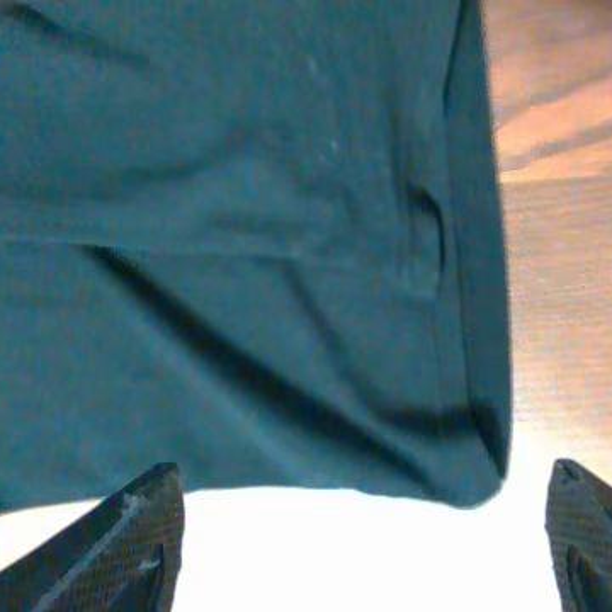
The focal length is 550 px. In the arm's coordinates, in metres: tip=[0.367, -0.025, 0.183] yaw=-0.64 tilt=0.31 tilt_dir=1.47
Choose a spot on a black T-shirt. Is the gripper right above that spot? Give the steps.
Black T-shirt: pixel (165, 232)
Where the gripper would land: (425, 311)
Gap right in the image ≈ -0.142 m
Gap up in the image ≈ 0.039 m
Image right, in the arm's axes = (cos(yaw), sin(yaw)) = (cos(-0.64), sin(-0.64)) = (0.802, -0.597)
Image up, in the arm's axes = (-sin(yaw), cos(yaw)) = (0.597, 0.802)
Move = gap right × image right + gap up × image up = -0.142 × (0.802, -0.597) + 0.039 × (0.597, 0.802) = (-0.091, 0.116) m
Goal = tip + move = (0.367, -0.025) + (-0.091, 0.116) = (0.276, 0.091) m
Distance to move = √((-0.091)² + 0.116²) = 0.147 m
Lined up (within 0.02 m)? 0.147 ≥ 0.02, so no
